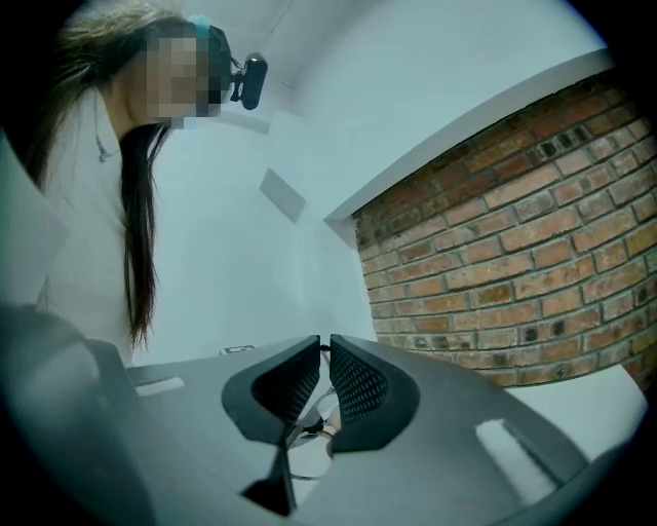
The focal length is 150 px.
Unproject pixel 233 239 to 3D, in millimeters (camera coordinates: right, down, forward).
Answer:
(-359, -78, 522)

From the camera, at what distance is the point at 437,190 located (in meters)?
0.407

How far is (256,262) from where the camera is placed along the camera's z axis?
53.8cm

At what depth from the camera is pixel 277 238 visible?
0.605 m

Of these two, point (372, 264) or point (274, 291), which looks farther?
point (372, 264)

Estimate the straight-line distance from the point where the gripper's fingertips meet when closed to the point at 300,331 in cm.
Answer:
48.4

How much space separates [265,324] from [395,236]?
1.820ft

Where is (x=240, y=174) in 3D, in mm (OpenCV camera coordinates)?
(-411, -401, 605)

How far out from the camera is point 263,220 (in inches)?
23.38

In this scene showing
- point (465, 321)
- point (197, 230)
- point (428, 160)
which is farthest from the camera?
point (197, 230)

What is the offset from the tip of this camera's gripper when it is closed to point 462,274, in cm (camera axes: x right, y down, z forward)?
(37.6, -1.4, 24.5)

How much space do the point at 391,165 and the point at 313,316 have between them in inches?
22.22

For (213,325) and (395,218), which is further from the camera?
(395,218)

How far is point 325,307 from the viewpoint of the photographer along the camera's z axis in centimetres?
53.9

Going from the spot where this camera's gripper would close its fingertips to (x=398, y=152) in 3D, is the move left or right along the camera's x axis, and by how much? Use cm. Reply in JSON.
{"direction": "right", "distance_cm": 19.6}

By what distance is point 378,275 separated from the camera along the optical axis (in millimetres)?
590

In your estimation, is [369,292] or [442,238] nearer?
[442,238]

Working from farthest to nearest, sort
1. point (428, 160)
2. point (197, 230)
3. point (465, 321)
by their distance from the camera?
point (197, 230)
point (428, 160)
point (465, 321)

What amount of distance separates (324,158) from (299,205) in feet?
0.733

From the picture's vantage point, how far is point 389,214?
0.554 meters

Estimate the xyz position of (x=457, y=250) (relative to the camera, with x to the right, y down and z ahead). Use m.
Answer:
(0.363, -0.030, 0.366)

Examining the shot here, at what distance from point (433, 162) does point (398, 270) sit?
39.2 cm

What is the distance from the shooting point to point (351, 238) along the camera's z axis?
682 millimetres

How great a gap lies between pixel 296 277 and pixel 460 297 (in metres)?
0.550

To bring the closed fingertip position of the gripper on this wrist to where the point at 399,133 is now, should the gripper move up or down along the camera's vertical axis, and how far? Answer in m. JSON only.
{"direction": "up", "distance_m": 0.410}

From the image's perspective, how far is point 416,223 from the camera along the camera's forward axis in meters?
0.471

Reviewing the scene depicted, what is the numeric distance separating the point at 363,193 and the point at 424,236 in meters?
0.246
